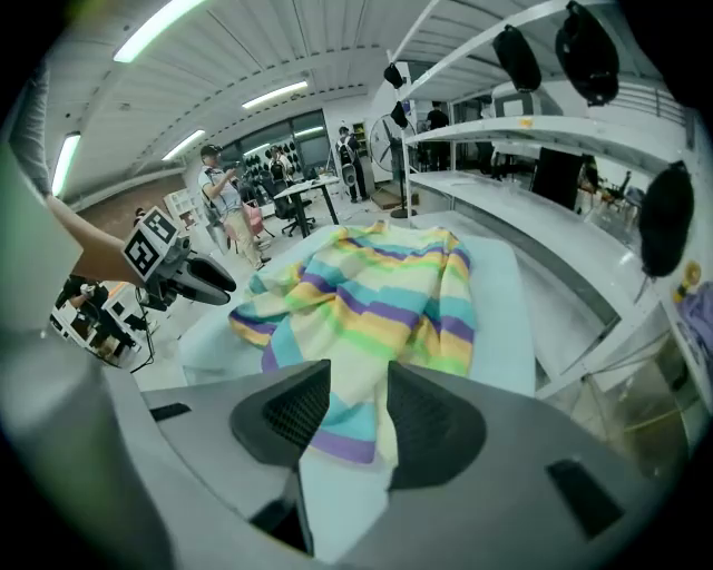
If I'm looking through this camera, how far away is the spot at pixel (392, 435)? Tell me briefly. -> Somewhere near 0.4ft.
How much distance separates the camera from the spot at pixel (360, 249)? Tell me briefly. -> Its depth is about 1.3ft.
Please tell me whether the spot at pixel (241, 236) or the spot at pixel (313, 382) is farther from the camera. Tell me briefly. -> It's the spot at pixel (241, 236).
